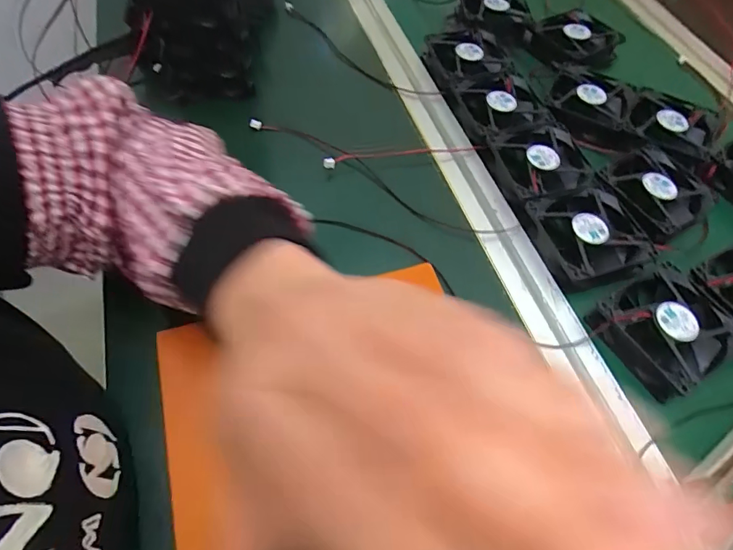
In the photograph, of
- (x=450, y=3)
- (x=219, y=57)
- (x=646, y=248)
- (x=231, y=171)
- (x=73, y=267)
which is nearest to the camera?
(x=231, y=171)

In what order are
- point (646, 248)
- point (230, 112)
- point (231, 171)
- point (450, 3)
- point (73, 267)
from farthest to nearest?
point (450, 3) > point (230, 112) > point (646, 248) > point (73, 267) > point (231, 171)

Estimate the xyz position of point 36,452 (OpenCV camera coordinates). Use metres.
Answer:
(-0.153, 0.082, 0.207)

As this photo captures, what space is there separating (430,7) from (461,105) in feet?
0.887

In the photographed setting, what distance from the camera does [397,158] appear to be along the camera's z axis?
0.429 m

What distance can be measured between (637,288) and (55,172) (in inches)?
15.68

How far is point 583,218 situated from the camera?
36.4cm

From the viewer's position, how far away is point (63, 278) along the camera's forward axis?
483 mm

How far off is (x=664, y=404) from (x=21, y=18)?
61.1 centimetres

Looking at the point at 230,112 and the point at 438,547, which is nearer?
the point at 438,547

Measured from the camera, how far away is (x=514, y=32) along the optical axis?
1.693 feet

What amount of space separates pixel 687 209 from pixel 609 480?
0.396 m

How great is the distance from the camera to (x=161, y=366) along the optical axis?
291mm

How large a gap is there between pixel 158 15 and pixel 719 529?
471 mm

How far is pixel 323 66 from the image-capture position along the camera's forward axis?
0.548 meters

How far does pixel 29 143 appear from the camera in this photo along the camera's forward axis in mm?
232

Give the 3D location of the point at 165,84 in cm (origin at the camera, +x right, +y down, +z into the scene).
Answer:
(-21.2, -20.1, 46.9)

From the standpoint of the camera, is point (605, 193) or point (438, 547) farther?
point (605, 193)

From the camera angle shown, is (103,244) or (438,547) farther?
(103,244)

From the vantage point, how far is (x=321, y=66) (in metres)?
0.552

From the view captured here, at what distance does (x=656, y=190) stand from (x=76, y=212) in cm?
43.1

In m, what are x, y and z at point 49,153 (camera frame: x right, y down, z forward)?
(-0.170, -0.065, 0.239)

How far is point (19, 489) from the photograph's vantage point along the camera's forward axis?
0.626 feet
